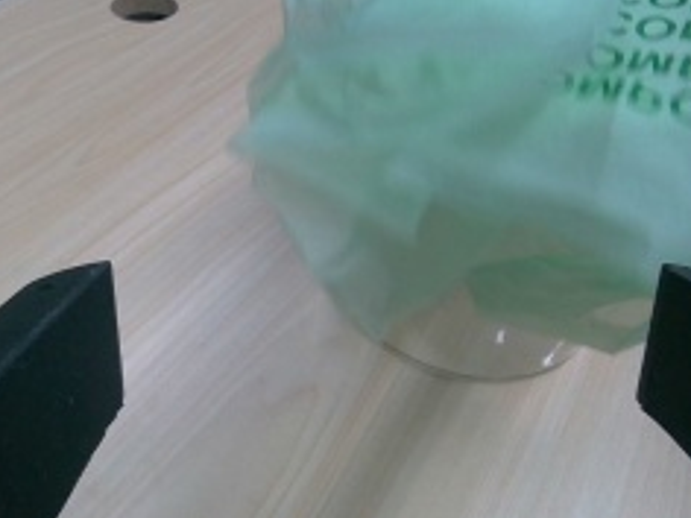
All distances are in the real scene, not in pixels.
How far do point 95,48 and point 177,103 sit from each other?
8.5 centimetres

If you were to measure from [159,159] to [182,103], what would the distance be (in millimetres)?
56

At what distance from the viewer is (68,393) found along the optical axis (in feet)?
0.26

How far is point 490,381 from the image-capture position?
291 millimetres

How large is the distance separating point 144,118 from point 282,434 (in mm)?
224

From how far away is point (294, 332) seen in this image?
11.61 inches

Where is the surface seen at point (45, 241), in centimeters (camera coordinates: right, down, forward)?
(-14.9, -0.9, 31.1)

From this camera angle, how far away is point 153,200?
13.38 inches

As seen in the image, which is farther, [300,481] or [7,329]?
[300,481]

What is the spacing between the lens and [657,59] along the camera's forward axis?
13.1 centimetres

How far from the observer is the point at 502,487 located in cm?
25.8

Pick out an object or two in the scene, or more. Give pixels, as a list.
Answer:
- bag (522, 121)

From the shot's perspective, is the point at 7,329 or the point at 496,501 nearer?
the point at 7,329

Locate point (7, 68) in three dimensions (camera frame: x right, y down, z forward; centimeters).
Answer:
(-21.9, -12.3, 40.1)

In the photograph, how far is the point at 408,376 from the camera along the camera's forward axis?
0.943 ft

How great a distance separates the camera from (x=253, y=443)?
256mm

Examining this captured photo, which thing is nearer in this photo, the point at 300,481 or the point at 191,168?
the point at 300,481

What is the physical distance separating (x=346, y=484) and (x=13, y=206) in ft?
0.72
